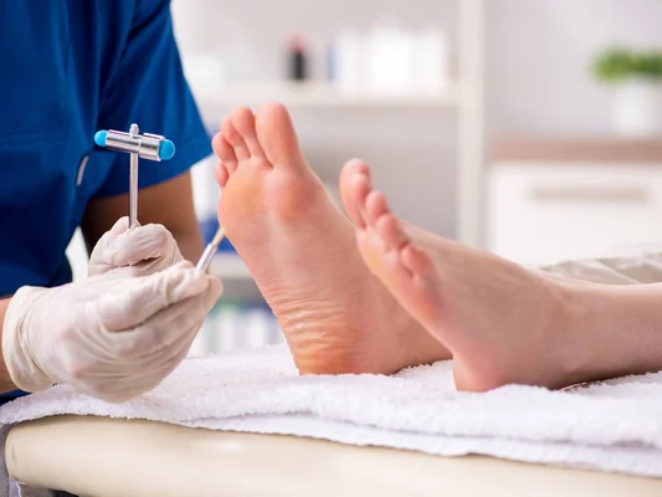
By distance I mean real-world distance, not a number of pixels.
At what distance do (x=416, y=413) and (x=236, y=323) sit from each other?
238 cm

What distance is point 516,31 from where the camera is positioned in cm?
323

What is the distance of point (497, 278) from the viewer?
28.1 inches

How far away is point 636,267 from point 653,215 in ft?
5.68

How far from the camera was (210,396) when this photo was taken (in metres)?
0.71

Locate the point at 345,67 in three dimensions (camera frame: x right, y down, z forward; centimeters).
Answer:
(4, -54, 303)

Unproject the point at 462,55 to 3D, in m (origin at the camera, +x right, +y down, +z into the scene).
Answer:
(0.37, -0.55, 2.85)

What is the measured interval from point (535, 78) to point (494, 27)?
0.69 ft

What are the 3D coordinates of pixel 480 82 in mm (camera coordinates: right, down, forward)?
(419, -466, 2834)

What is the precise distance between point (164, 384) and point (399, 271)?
0.22 meters

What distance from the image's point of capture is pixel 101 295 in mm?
702

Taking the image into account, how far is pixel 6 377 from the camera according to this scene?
2.71 ft

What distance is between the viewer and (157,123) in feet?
4.20

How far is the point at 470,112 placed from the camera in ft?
9.34

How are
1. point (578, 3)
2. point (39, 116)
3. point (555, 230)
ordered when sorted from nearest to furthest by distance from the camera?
point (39, 116) → point (555, 230) → point (578, 3)

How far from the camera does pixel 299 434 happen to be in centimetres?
68

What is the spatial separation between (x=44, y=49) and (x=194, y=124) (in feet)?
1.00

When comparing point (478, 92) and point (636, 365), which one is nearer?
point (636, 365)

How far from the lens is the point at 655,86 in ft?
9.78

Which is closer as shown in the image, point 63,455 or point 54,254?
point 63,455

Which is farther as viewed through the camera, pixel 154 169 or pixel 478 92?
pixel 478 92

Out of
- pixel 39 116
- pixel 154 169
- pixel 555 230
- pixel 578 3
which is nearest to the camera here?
pixel 39 116

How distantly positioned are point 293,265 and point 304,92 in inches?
89.0
